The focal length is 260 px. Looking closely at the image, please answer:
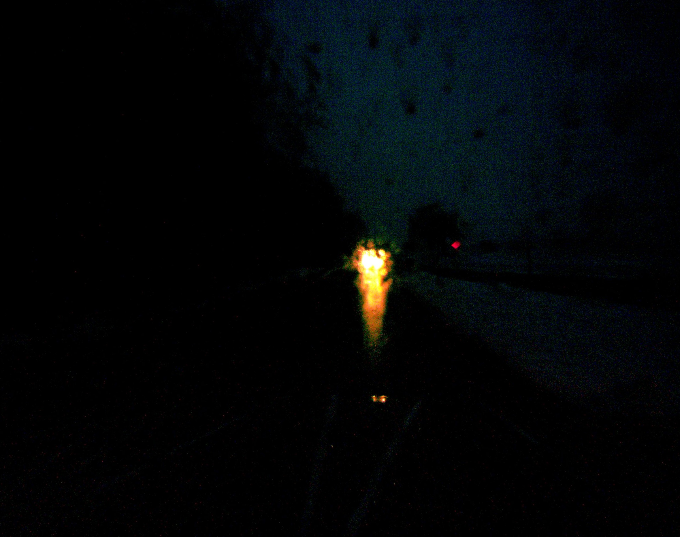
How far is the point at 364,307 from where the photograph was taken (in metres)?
8.95

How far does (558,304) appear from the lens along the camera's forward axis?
6.89 meters

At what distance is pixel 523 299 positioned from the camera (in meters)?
7.81

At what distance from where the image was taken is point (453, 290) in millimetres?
10344

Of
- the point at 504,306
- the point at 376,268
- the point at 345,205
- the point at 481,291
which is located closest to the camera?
the point at 504,306

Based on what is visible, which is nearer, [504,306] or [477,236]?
[504,306]

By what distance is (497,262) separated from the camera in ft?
84.4

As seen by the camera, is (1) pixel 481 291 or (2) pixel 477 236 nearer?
(1) pixel 481 291

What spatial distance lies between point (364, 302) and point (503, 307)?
14.7 feet

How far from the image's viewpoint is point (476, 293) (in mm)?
9321

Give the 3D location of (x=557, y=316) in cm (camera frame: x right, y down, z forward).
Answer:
(479, 104, 582)

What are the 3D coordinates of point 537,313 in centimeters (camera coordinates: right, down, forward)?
(453, 102, 606)

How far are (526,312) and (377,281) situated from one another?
10.7m

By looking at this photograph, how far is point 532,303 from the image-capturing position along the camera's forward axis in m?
7.35

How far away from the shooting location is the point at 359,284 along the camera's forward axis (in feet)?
52.2

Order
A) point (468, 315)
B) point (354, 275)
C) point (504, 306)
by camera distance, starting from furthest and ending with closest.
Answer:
point (354, 275) > point (504, 306) > point (468, 315)

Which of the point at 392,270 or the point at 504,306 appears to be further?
the point at 392,270

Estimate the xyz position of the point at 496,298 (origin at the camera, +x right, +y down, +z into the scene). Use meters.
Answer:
(4.89, 0.93, 8.20)

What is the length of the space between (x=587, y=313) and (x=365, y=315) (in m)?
5.11

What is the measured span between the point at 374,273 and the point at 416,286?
11275mm

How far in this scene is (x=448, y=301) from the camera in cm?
817

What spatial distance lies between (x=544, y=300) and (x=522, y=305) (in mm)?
1229

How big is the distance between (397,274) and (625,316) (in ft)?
52.4
